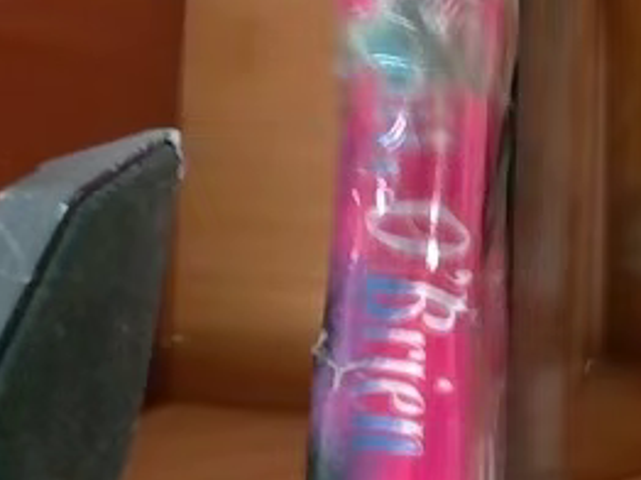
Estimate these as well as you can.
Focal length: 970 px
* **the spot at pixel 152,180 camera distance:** 10 centimeters
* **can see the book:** yes
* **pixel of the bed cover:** not in the image
